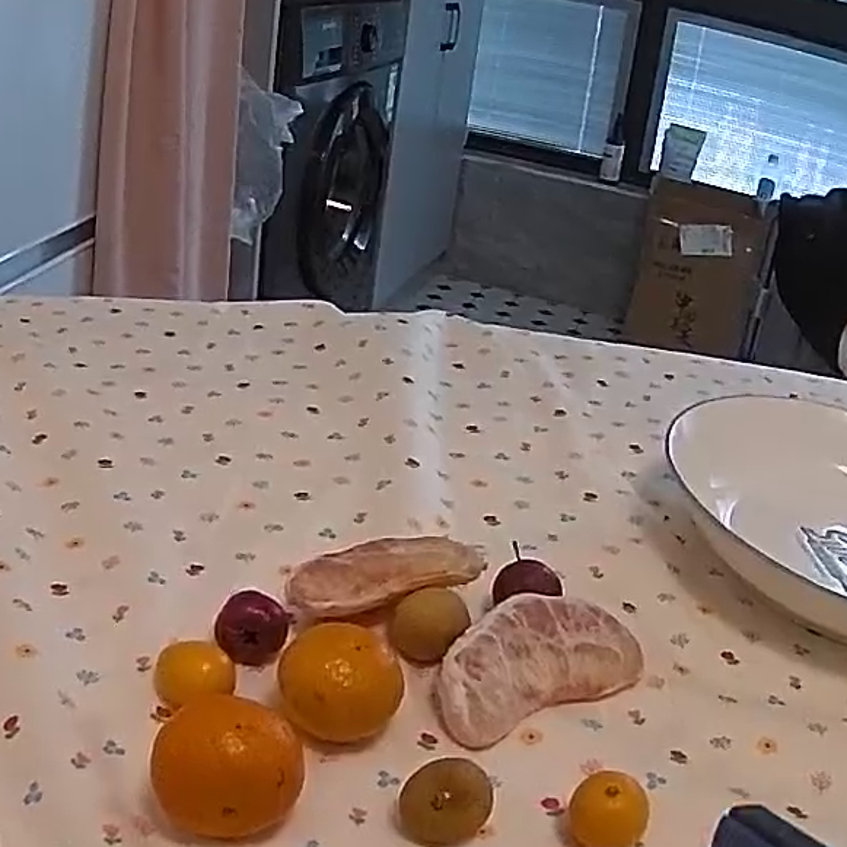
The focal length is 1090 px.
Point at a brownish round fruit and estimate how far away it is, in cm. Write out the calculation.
Location: (446, 803)
Edge pixels: (397, 801), (493, 801)
Apparent size = 493 - 397 = 96 px
Actual size ≈ 2.8 cm
Depth = focal length * actual size / apparent size = 1090 * 2.8 / 96 = 31.8 cm
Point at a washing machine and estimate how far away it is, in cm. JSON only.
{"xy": [341, 40], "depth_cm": 180.6}
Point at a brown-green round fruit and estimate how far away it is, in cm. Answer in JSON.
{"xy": [430, 618], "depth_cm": 38.3}
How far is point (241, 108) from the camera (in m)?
1.53
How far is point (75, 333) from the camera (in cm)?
60.3
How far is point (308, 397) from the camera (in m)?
0.57
